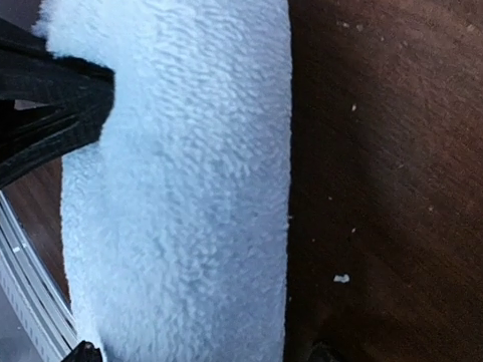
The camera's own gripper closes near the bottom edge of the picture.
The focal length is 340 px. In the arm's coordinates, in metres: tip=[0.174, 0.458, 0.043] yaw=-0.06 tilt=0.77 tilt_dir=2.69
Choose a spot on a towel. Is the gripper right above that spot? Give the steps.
Towel: pixel (175, 201)
Going straight down, the gripper lands at: (202, 360)
Error right in the image: about 0.002 m
Error up in the image: about 0.052 m
Image right, in the arm's axes = (cos(yaw), sin(yaw)) = (cos(-0.06), sin(-0.06)) = (0.998, -0.060)
Image up, in the arm's axes = (-sin(yaw), cos(yaw)) = (0.060, 0.998)
Move = error right * image right + error up * image up = 0.002 * (0.998, -0.060) + 0.052 * (0.060, 0.998) = (0.005, 0.052) m
New position = tip + move = (0.174, 0.458) + (0.005, 0.052) = (0.179, 0.510) m
Distance to move = sqrt(0.005^2 + 0.052^2) = 0.052 m
Lined up (within 0.02 m)? 0.052 >= 0.02, so no
